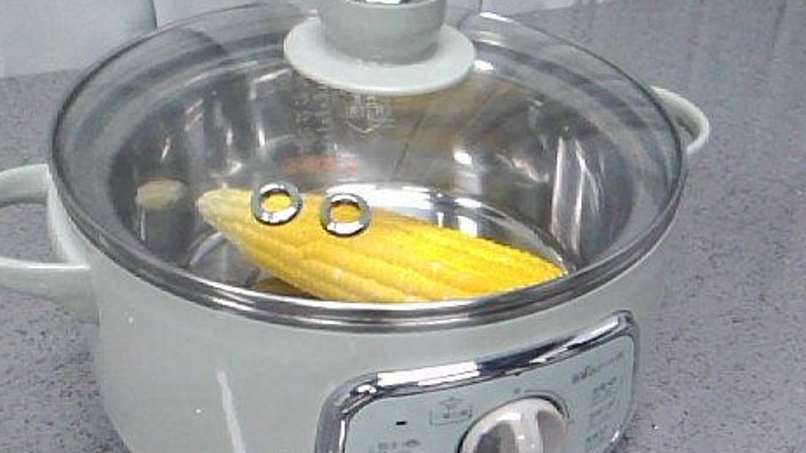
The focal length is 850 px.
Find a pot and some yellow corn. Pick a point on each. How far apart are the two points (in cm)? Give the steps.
Pot: pixel (288, 415), depth: about 27.3 cm
Yellow corn: pixel (404, 262), depth: about 34.2 cm
Gap in the image plane: about 6.5 cm
Depth gap = 34.2 - 27.3 = 6.9 cm
Straight-line distance = sqrt(gap in the image plane^2 + depth gap^2) = sqrt(6.5^2 + 6.9^2) = 9.5 cm
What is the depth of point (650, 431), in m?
0.408
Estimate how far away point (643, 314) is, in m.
0.307
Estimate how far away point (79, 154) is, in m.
0.306
